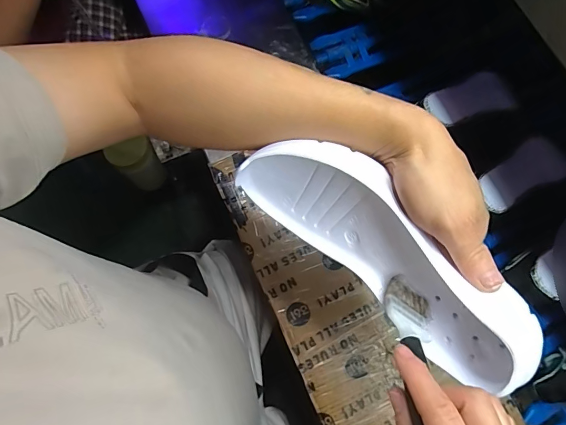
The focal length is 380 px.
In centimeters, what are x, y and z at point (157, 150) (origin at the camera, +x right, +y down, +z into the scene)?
(-21.6, -10.6, 65.4)

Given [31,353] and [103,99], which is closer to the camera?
[31,353]

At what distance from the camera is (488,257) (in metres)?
0.270

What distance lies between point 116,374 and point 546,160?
2.203ft

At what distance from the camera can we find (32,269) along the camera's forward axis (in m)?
0.217

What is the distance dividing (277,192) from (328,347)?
0.286 m

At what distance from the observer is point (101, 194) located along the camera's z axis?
46.26 inches

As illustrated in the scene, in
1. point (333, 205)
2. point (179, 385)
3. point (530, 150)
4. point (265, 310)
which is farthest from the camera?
point (265, 310)

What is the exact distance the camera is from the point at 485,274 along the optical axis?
269 millimetres

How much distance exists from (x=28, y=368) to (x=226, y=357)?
0.746 ft

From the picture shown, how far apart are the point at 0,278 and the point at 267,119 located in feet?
0.680

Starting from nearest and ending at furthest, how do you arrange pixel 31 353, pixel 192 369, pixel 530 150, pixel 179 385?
pixel 31 353 < pixel 179 385 < pixel 192 369 < pixel 530 150

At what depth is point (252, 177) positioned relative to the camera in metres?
0.331

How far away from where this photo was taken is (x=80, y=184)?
1.137 metres

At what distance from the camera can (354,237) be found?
34.2 cm

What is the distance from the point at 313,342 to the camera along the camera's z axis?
0.533 m

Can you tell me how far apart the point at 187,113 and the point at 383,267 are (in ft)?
0.694

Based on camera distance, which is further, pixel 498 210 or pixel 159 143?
pixel 159 143

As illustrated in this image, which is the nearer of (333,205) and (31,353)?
(31,353)

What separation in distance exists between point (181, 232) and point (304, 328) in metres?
0.839

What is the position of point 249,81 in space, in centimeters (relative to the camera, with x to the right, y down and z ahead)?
(-2.7, -10.4, 30.2)

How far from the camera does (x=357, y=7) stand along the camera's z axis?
703 mm

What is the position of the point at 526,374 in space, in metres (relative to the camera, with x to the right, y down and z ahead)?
(0.177, 0.118, 0.276)
